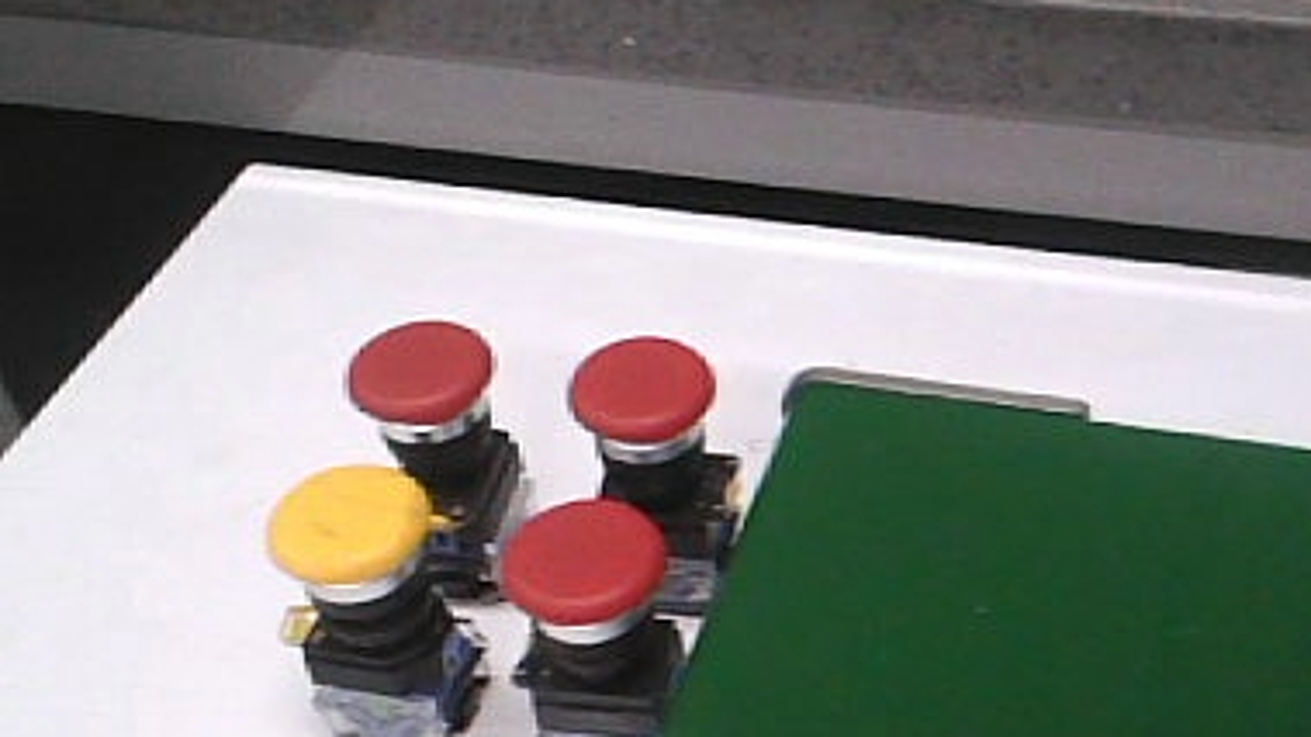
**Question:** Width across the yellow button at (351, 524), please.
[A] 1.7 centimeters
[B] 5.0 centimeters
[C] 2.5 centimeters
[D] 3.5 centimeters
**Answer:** D

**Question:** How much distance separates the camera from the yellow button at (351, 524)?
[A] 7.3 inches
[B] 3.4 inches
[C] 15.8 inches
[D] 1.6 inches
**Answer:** C

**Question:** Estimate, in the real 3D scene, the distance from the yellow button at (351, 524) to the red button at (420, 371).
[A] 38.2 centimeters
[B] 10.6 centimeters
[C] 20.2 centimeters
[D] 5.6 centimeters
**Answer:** D

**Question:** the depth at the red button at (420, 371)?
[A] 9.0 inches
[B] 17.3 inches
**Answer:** B

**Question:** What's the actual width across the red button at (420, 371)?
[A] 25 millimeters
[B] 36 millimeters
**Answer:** B

